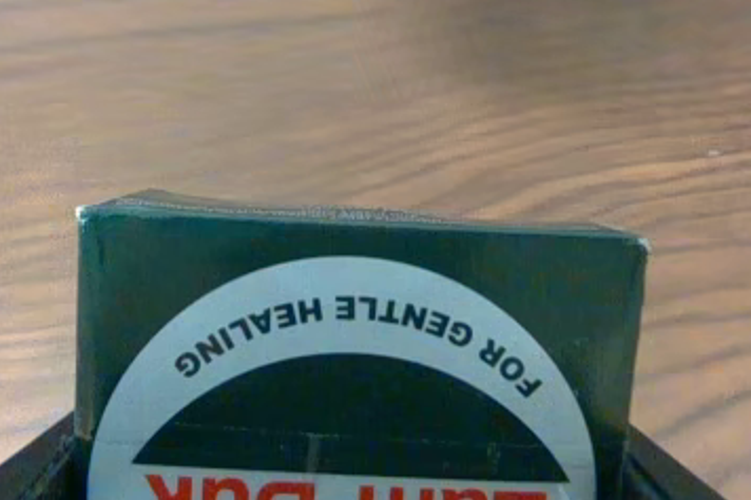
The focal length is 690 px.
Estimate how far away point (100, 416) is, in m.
0.075
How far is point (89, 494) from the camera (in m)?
0.075
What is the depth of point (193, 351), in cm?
7.4
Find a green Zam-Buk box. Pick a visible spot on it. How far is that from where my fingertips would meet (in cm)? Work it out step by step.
Where the fingertips would meet: at (344, 461), depth ≈ 9.5 cm
Green Zam-Buk box: at (355, 368), depth ≈ 7.3 cm
Forward = object depth - fingertip depth = 7.3 - 9.5 = -2.2 cm
Right of the fingertips ≈ 0.1 cm
Down from the fingertips ≈ -1.8 cm
Total distance = sqrt(forward^2 + right^2 + down^2) = sqrt((-2.2)^2 + 0.1^2 + (-1.8)^2) = 2.8 cm
